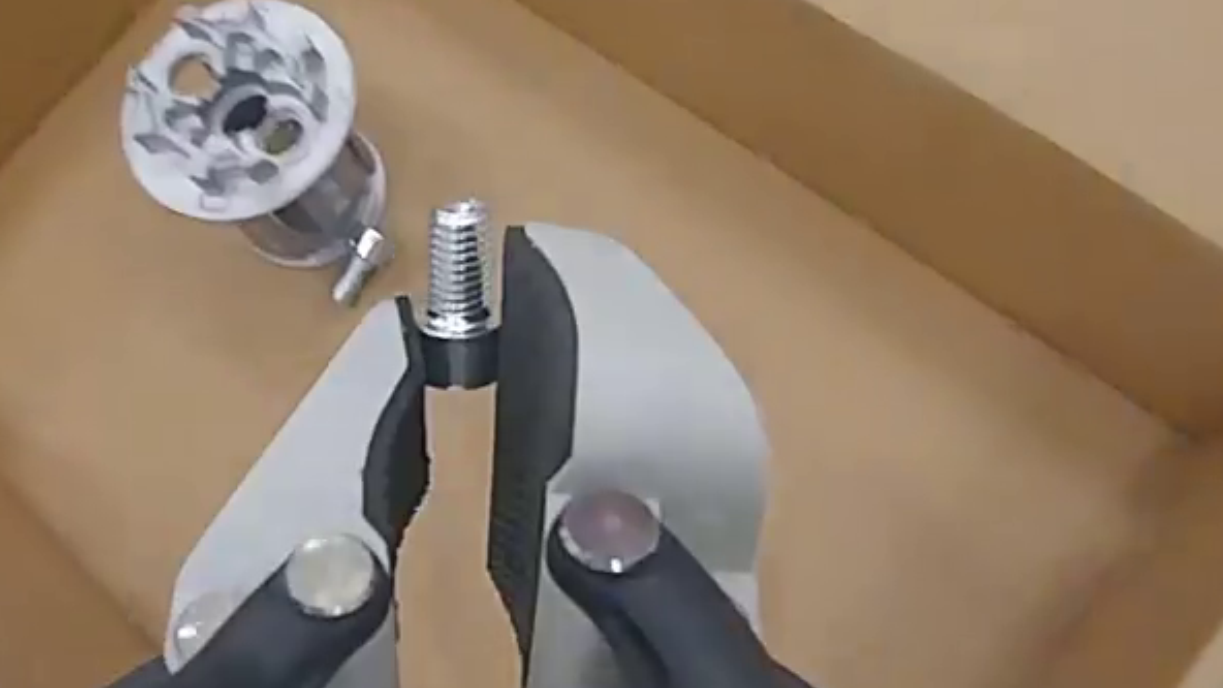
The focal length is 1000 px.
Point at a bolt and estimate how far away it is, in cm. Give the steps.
Position in the image: (457, 296)
Edge pixels: (459, 201), (459, 389)
Size in pixels = 389 - 201 = 188 px
Physical size ~ 2.2 cm
Depth = focal length * physical size / size in pixels = 1000 * 2.2 / 188 = 11.7 cm
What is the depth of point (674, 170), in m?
0.259
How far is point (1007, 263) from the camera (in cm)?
21.5
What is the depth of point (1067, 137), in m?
0.176
